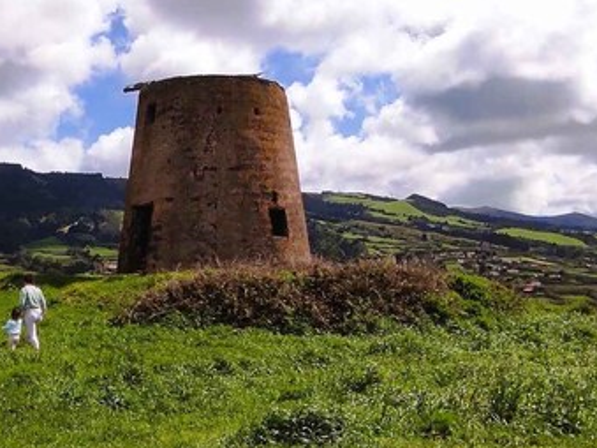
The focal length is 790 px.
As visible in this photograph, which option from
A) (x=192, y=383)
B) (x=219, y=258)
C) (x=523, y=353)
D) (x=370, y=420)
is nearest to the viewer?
(x=370, y=420)

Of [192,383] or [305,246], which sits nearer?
[192,383]

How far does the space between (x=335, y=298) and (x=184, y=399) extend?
26.6 feet

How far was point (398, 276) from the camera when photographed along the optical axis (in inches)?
730

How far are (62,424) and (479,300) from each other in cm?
1331

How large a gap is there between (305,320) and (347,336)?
1.14 metres

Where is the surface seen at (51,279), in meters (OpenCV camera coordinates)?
(-7.61, 1.75, 23.31)

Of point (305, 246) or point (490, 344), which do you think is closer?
point (490, 344)

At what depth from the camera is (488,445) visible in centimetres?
763

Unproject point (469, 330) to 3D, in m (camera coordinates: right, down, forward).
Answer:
(3.17, 2.09, 16.58)

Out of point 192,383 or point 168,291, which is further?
point 168,291

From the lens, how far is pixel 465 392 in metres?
9.46

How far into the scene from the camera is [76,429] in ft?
26.4

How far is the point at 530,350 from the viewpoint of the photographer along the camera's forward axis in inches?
545

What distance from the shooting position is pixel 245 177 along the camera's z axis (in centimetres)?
2270

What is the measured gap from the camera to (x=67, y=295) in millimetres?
19723

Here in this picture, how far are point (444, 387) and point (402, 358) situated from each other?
2.81m

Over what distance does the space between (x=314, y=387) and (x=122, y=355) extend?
371 cm

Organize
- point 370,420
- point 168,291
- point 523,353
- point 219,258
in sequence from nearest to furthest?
point 370,420 < point 523,353 < point 168,291 < point 219,258

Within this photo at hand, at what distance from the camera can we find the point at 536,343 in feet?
49.5

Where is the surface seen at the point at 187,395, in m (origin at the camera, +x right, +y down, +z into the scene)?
(-1.41, 2.13, 9.73)

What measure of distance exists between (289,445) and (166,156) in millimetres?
15979

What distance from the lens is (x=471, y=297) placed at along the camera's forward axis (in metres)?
19.9
